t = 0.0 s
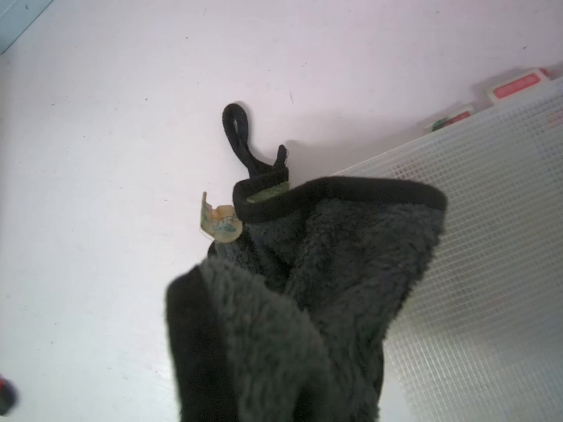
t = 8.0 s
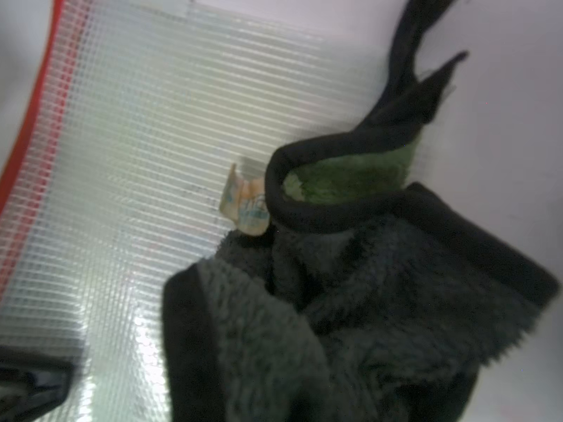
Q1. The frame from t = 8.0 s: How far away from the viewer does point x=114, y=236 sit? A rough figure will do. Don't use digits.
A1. ten centimetres

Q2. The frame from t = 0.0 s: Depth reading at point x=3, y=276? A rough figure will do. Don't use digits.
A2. eighteen centimetres

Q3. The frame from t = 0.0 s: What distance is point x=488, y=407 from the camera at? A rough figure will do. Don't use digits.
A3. fifteen centimetres

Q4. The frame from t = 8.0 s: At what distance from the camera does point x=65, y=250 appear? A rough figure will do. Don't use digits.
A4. ten centimetres

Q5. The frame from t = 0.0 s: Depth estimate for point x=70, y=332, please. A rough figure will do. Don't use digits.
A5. seventeen centimetres

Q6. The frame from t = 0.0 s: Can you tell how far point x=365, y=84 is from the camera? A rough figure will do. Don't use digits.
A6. eighteen centimetres

